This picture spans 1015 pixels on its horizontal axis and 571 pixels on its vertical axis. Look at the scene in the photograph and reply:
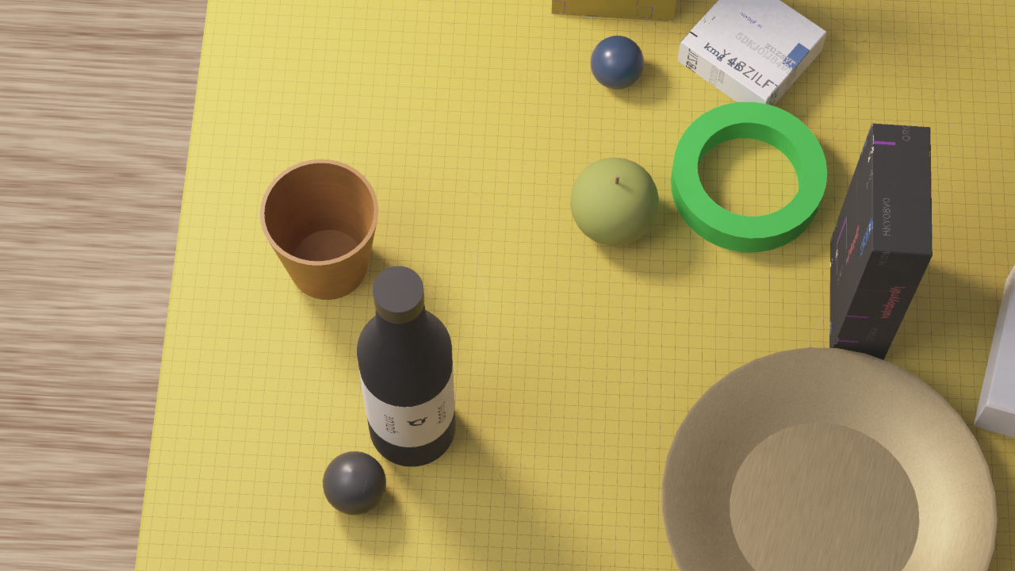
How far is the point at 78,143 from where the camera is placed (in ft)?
7.519

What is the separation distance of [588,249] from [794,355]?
16.9 cm

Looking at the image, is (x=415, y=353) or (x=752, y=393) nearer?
(x=415, y=353)

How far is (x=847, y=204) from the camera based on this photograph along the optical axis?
54.60 inches

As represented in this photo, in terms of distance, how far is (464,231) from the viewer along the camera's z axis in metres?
1.462

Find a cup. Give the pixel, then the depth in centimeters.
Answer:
[321,225], 145.2 centimeters

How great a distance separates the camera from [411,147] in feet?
4.889

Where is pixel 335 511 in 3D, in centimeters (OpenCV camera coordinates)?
(-11.7, 15.3, 137.5)

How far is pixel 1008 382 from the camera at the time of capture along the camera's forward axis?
1.372m

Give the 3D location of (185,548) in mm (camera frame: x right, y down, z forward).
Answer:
(-217, 177, 1364)

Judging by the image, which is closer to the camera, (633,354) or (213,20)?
(633,354)

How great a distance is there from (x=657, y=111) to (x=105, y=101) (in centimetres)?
99.4

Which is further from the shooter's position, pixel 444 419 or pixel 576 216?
pixel 576 216

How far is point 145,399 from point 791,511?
3.223 ft

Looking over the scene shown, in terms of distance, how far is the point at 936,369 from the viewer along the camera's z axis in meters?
1.421

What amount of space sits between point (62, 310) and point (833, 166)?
1.028 metres

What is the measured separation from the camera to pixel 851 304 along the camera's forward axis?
1.338 m

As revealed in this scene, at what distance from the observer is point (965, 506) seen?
4.470 feet
